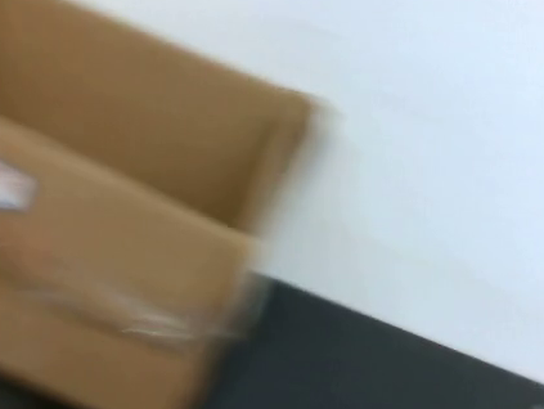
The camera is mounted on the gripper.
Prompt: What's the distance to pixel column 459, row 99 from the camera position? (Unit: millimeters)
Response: Its depth is about 568 millimeters.

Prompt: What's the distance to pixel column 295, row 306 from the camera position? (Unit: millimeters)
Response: Its depth is about 644 millimeters.

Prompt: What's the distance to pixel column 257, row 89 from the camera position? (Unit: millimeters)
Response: Its depth is about 566 millimeters.

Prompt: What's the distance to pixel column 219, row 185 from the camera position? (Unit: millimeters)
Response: Its depth is about 610 millimeters.

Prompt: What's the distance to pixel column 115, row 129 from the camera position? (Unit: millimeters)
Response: Its depth is about 606 millimeters.

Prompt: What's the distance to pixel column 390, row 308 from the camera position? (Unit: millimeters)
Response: Its depth is about 667 millimeters.

